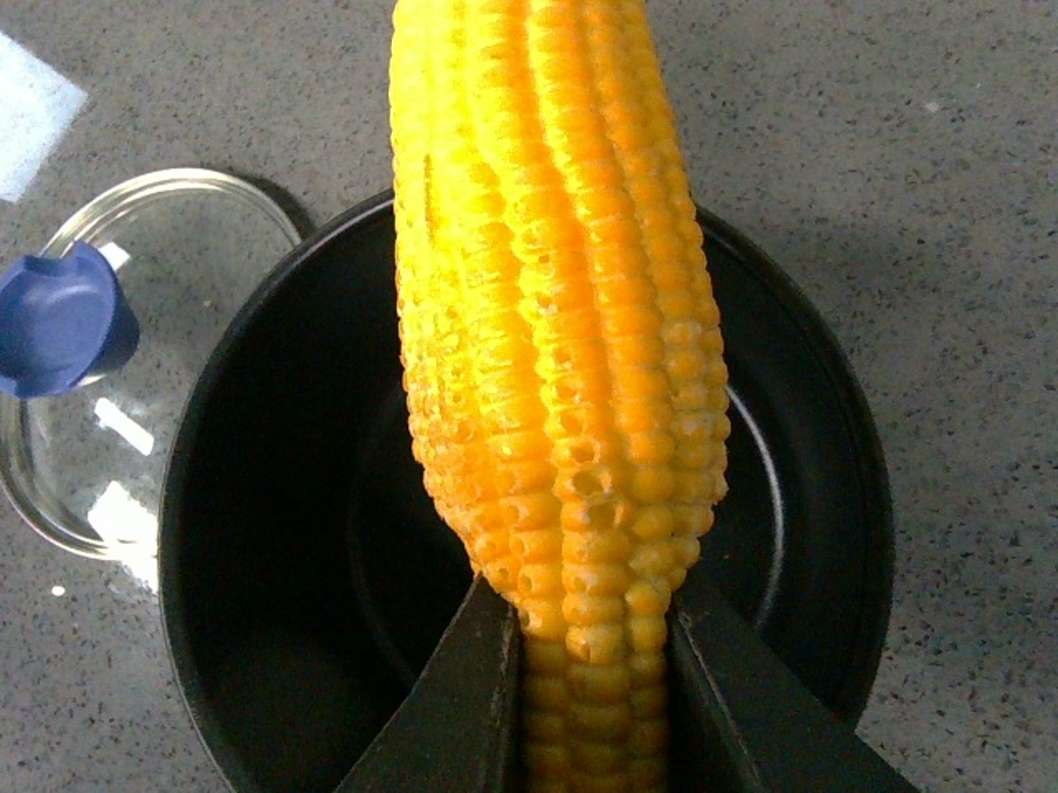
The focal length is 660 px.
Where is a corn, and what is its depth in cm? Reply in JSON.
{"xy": [556, 331], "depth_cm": 8.0}
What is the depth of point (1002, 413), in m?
0.19
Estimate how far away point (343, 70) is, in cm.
28.8
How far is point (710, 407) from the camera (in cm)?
8.5
